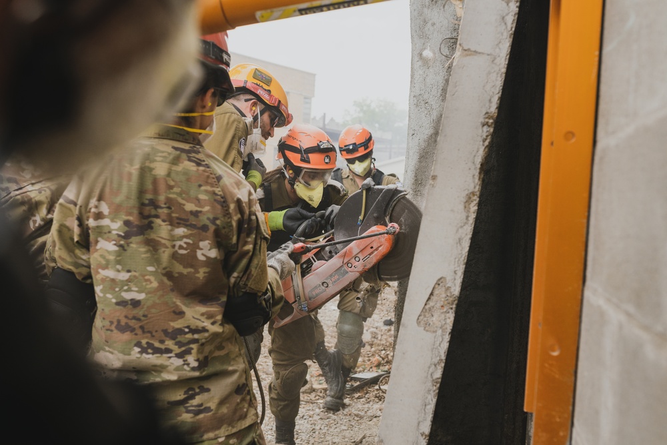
Q: Does the work boot at (331, 375) measure less than 0.039 m from side to side?
A: No
Q: How far into the scene is the concrete cutting saw at (354, 249), counting from the camera (metres)? Just the number.
A: 2.39
Q: How long would the work boot at (331, 375) be if I held it up to a ruler (metres)? Just the number.
A: 0.35
Q: What's the z-distance of the work boot at (331, 375) from the camera (metres)? Just the number.
A: 3.11
